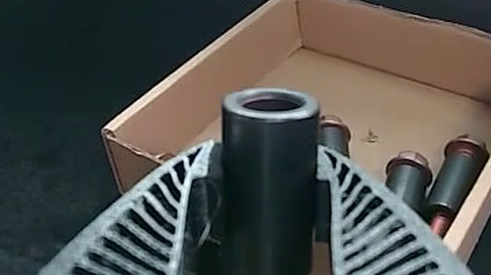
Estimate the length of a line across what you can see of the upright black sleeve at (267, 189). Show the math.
Actual size ≈ 1.8 cm
Endpoints: (224, 189), (316, 189)
Size in pixels = 316 - 224 = 92 px
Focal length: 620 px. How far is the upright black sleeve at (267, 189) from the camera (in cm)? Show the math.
Distance = focal length · actual size / size in pixels = 620 · 1.8 / 92 = 12.1 cm
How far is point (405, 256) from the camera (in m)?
0.096
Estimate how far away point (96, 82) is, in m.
0.373
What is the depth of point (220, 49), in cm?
32.5
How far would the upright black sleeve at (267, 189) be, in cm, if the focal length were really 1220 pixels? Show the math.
Distance = focal length · actual size / size in pixels = 1220 · 1.8 / 92 = 23.9 cm
